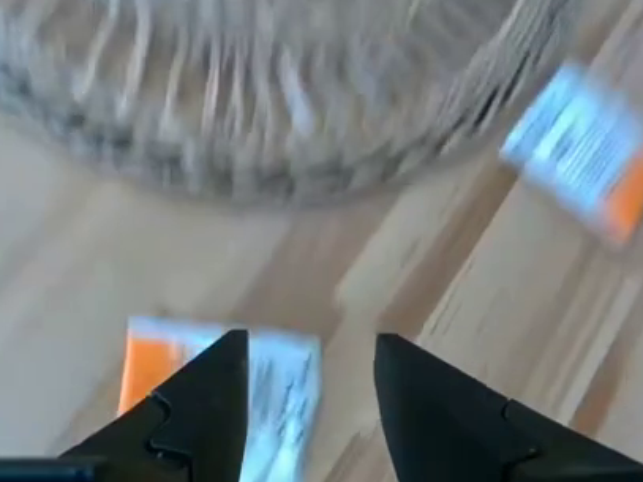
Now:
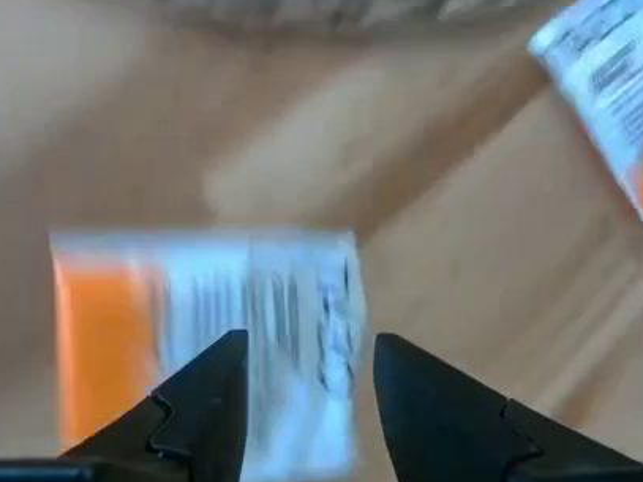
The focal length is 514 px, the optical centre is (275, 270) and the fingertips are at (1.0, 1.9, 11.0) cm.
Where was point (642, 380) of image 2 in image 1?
out of view
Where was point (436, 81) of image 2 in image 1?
[452, 193]
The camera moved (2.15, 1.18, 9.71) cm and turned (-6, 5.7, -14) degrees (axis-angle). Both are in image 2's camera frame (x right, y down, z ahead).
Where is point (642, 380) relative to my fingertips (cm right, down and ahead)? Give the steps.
In image 1: out of view, so can't triangulate
Estimated depth ~ 18.8 cm
Right of the camera ~ 13.6 cm
Down from the camera ~ 4.1 cm
Offset = (right, down, depth) - fingertips = (13.6, 4.1, 18.8) - (1.0, 1.9, 11.0) = (12.6, 2.2, 7.8) cm
If I closed now, would that point be between the fingertips? no
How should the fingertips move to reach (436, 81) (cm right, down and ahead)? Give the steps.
In image 1: (452, 193)
Lens distortion: small
Corrected for the turn = (452, 193) rotated by (6, -5.7, 14) degrees = (419, 179)
Parallax in y = 179 - 81 = 98 px
Pixels from centre = 179 - 270 = -91 px
Depth = (focal length * move down - pixels from centre * move ahead) / parallax = (514 * 1.18 - (-91) * 9.71) / 98 = (606.52 - (-883.61)) / 98 = 1490.13 / 98 = 15.2 cm
Right of the camera = (x - centre x) * depth / focal length = (436 - 275) * 15.2 / 514 = 4.8 cm
Down from the camera = (y - centre y) * depth / focal length = (81 - 270) * 15.2 / 514 = -5.6 cm
Offset = (right, down, depth) - fingertips = (4.8, -5.6, 15.2) - (1.0, 1.9, 11.0) = (3.8, -7.5, 4.2) cm
If I closed now, would that point be between the fingertips? no
